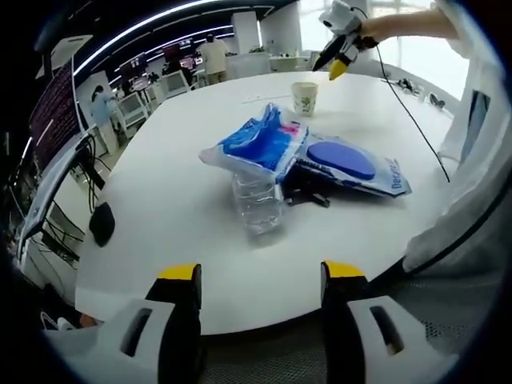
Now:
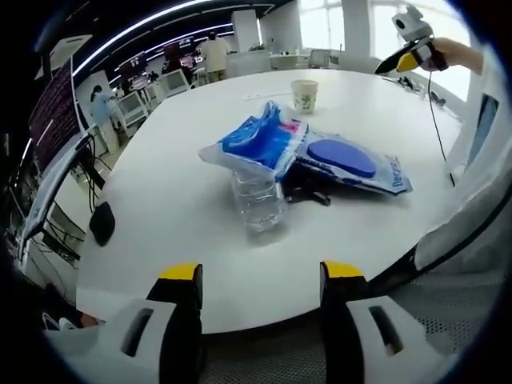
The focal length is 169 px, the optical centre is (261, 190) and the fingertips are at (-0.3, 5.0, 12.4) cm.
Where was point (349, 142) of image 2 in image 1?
[348, 145]
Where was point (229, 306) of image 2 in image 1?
[228, 307]
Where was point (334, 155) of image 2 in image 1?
[334, 157]
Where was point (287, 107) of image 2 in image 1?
[287, 109]
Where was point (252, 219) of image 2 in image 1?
[252, 221]
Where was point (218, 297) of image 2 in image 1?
[216, 297]
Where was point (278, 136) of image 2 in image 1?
[278, 138]
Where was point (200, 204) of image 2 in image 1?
[200, 205]
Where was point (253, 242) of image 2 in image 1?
[253, 243]
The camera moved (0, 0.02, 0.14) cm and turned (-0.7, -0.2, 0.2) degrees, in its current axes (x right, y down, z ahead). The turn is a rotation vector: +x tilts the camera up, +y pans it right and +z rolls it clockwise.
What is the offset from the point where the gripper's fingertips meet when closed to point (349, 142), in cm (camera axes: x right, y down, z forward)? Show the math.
Same point in image 1: (348, 145)
Lens distortion: too large to triangulate
Estimated depth ~ 26.4 cm
Right of the camera ~ 15.6 cm
Down from the camera ~ -8.5 cm
Offset = (right, down, depth) - fingertips = (15.6, -8.5, 26.4) - (-0.3, 5.0, 12.4) = (15.9, -13.5, 14.0) cm
Would closing now pinch that exact spot? no
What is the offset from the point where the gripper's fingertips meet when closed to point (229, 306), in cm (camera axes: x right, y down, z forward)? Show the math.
Same point in image 1: (228, 307)
Lens distortion: too large to triangulate
Estimated depth ~ 13.7 cm
Right of the camera ~ -3.2 cm
Down from the camera ~ 11.6 cm
Offset = (right, down, depth) - fingertips = (-3.2, 11.6, 13.7) - (-0.3, 5.0, 12.4) = (-2.9, 6.6, 1.3) cm
Would closing now pinch that exact spot? no
